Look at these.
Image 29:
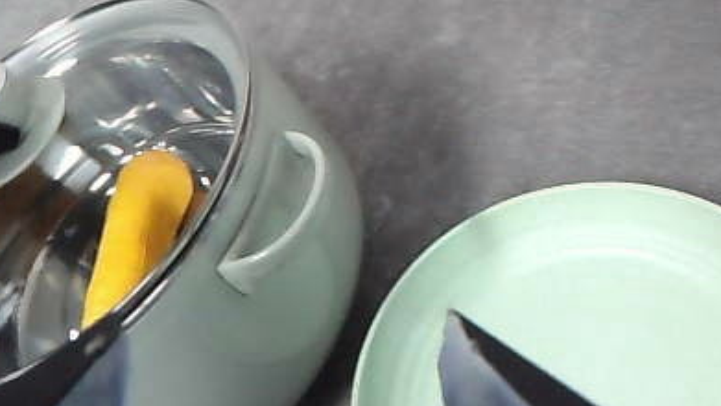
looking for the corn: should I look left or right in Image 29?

Left.

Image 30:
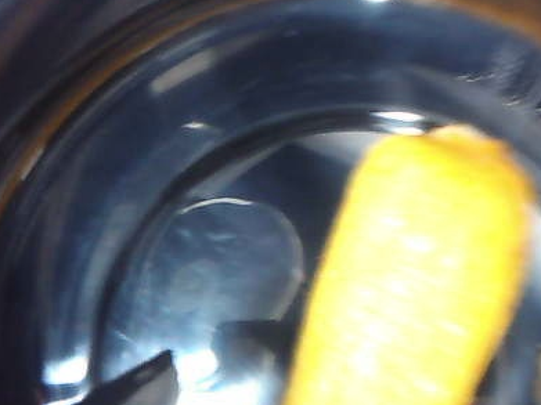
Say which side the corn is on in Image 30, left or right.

Right.

